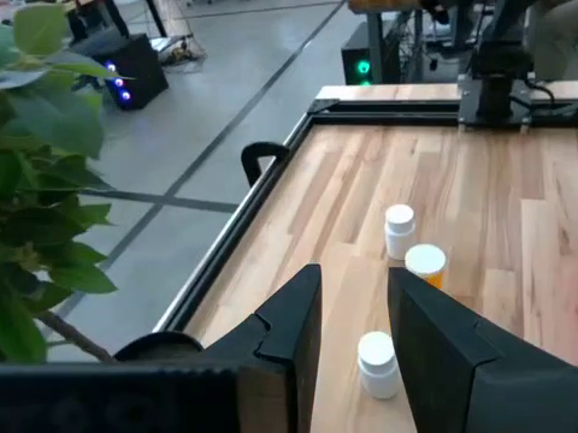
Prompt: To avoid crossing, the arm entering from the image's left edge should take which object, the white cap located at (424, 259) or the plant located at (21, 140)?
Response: The plant

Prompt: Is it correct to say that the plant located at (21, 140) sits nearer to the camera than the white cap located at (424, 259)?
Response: Yes

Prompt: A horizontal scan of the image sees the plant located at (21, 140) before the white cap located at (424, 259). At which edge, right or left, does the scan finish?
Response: Right

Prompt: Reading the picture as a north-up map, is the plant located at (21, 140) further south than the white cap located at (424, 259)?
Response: No

